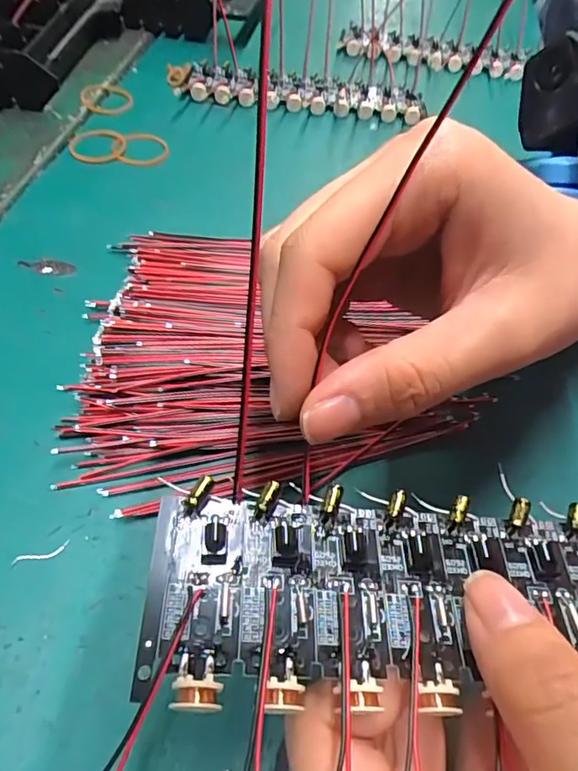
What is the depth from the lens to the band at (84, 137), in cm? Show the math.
Edge pixels: (68, 149), (127, 145)
Physical size across the view ≈ 3.5 cm
Size in the image = √((127 − 68)² + (149 − 145)²) = 59 px
Focal length ≈ 530 px
Distance from the camera = focal length × physical size / size in the image = 530 × 3.5 / 59 = 31.4 cm
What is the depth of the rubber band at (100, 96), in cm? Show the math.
Edge pixels: (79, 99), (133, 99)
Physical size across the view ≈ 3.4 cm
Size in the image = 133 − 79 = 54 px
Distance from the camera = focal length × physical size / size in the image = 530 × 3.4 / 54 = 33.4 cm
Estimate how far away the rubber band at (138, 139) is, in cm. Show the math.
Edge pixels: (118, 157), (168, 157)
Physical size across the view ≈ 2.9 cm
Size in the image = 168 − 118 = 50 px
Distance from the camera = focal length × physical size / size in the image = 530 × 2.9 / 50 = 30.7 cm
